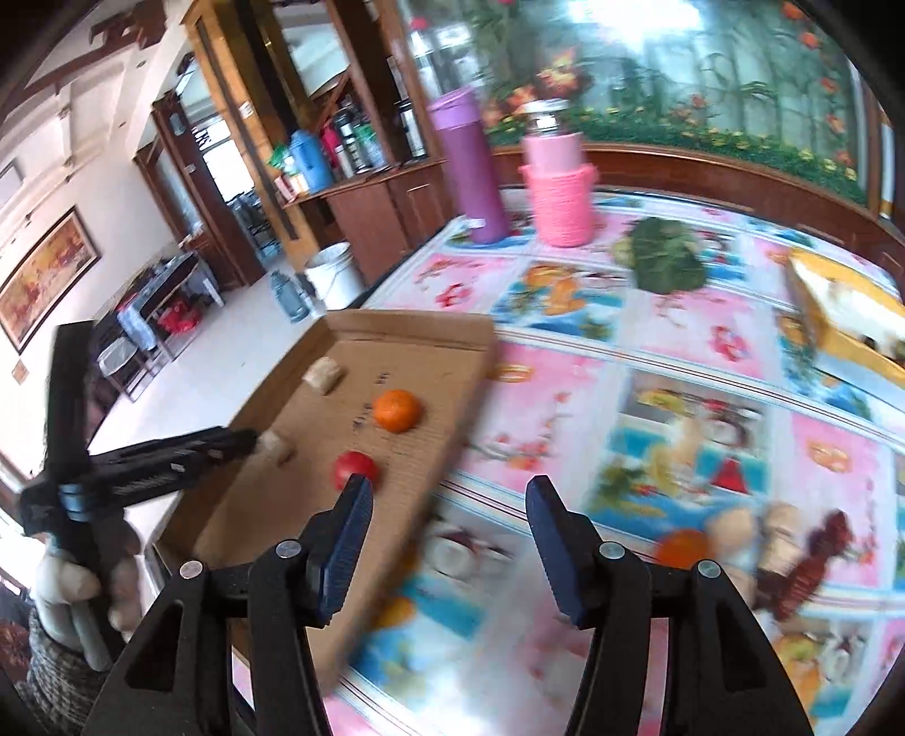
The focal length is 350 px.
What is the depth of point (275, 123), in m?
1.377
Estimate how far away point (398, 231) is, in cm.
143.0
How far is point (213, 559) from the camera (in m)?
0.221
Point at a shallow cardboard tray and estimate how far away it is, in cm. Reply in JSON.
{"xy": [255, 504], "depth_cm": 24.9}
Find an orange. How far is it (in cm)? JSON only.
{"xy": [397, 410], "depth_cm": 24.7}
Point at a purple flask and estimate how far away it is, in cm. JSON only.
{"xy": [453, 113], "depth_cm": 32.0}
